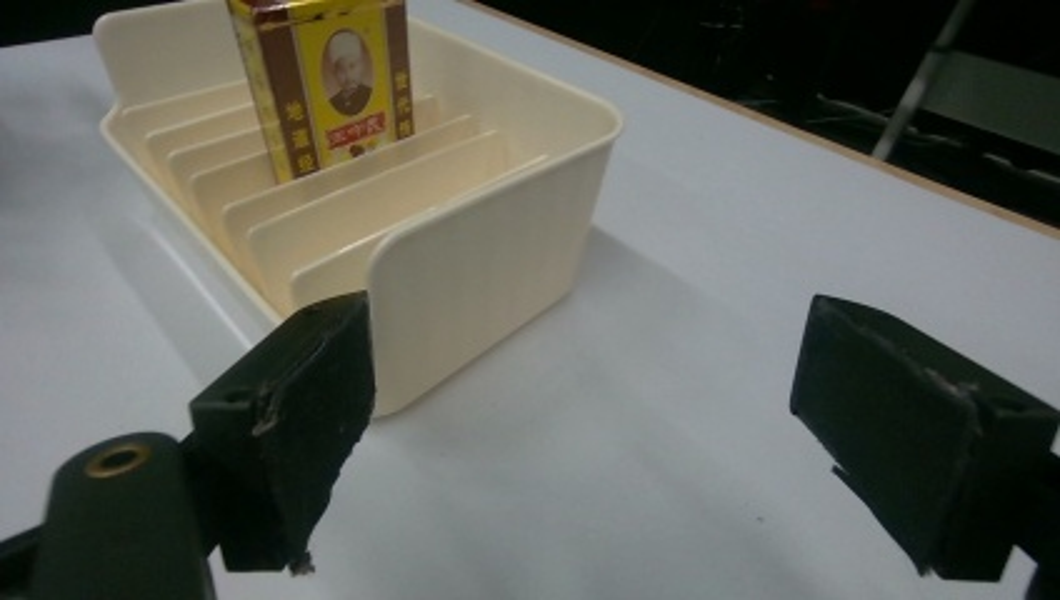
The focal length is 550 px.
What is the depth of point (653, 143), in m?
0.392
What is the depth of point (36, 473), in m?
0.191
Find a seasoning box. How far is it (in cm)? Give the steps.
Pixel: (321, 46)
Opposite edges: (254, 91), (406, 51)
Apparent span = √((406 − 254)² + (91 − 51)²) = 157 px
Actual span ≈ 6.0 cm
Depth = focal length × actual span ÷ apparent span = 550 × 6.0 ÷ 157 = 21.0 cm
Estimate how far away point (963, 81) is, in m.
1.331
